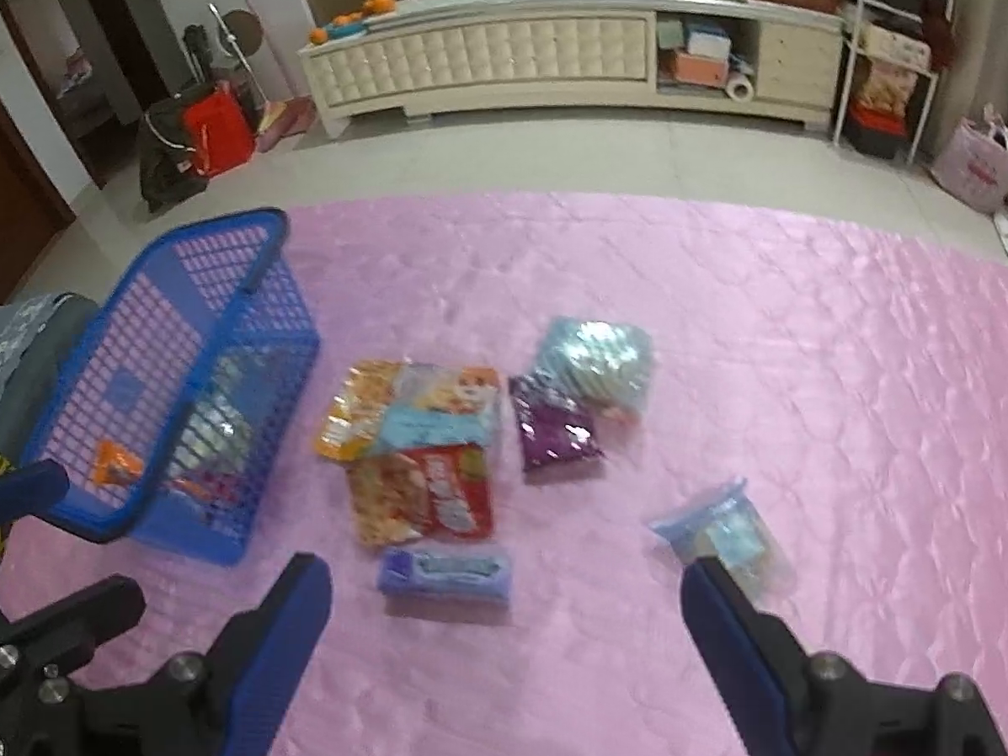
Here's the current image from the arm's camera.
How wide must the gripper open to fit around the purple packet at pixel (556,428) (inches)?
1.9 in, roughly.
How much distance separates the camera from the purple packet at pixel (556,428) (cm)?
About 34.0 cm.
